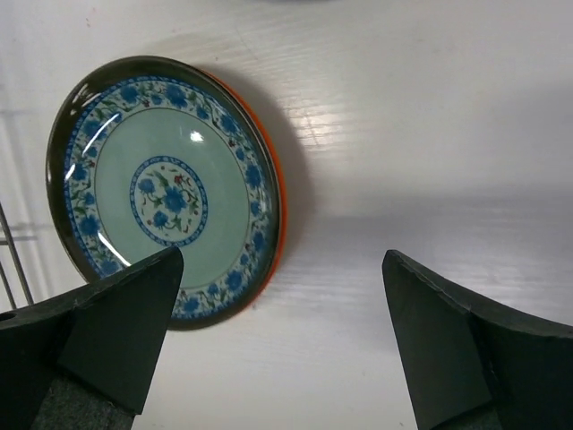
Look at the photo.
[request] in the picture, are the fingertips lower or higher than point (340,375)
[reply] higher
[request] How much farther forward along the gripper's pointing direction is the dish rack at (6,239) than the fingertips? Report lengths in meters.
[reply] 0.072
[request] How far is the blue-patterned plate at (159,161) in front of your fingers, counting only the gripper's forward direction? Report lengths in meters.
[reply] 0.069
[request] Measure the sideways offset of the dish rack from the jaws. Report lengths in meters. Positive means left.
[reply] 0.214
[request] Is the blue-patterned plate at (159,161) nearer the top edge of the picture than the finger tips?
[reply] yes
